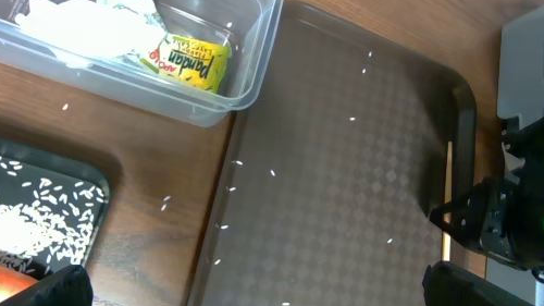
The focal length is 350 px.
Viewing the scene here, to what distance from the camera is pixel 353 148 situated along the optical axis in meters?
0.399

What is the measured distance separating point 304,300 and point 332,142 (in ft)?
0.545

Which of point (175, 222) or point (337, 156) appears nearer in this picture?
point (175, 222)

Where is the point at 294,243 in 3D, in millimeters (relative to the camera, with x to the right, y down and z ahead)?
(22, 90, 352)

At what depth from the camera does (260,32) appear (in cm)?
30.6

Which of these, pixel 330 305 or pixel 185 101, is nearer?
pixel 185 101

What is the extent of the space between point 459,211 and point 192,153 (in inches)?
11.01

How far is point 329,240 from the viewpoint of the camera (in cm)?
36.6

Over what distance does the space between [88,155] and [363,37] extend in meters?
0.335

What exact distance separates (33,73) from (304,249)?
30.0 cm

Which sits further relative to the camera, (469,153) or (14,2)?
(469,153)

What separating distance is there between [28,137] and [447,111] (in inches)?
18.30

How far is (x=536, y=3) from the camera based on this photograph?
1.893 ft

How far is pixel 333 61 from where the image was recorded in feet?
1.358

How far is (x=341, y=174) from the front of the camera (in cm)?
38.7

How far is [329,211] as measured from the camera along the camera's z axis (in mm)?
373

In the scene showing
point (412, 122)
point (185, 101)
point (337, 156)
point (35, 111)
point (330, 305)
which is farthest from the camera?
point (412, 122)

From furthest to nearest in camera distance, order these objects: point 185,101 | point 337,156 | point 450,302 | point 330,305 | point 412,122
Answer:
point 412,122, point 337,156, point 330,305, point 185,101, point 450,302

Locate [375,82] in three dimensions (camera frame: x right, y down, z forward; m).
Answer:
(0.124, -0.085, 0.429)

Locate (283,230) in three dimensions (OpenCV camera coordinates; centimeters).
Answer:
(1.1, 7.7, 35.1)

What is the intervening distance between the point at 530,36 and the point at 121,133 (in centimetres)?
53.5

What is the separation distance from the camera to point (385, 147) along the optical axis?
1.361ft

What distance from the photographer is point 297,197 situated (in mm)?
364
